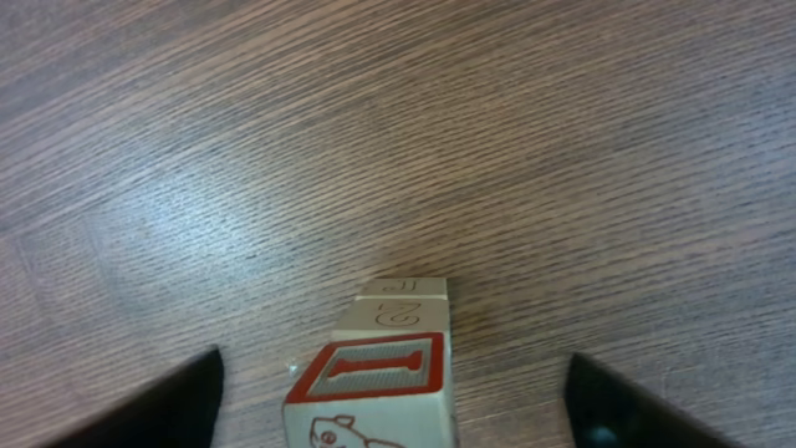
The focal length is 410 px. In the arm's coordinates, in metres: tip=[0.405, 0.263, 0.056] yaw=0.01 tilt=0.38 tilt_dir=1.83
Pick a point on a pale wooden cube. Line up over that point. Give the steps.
Pale wooden cube: at (382, 288)
Going straight down, the gripper lands at: (393, 371)
Gap right in the image ~ -0.009 m
Gap up in the image ~ 0.009 m
Image right, in the arm's axes = (cos(yaw), sin(yaw)) = (cos(0.01), sin(0.01)) = (1.000, 0.010)
Image up, in the arm's axes = (-sin(yaw), cos(yaw)) = (-0.010, 1.000)
Move = gap right * image right + gap up * image up = -0.009 * (1.000, 0.010) + 0.009 * (-0.010, 1.000) = (-0.009, 0.009) m
New position = tip + move = (0.405, 0.263) + (-0.009, 0.009) = (0.396, 0.272) m
Length of the move = sqrt((-0.009)**2 + 0.009**2) = 0.013 m
Already lined up (within 0.02 m)? 0.013 < 0.02, so yes
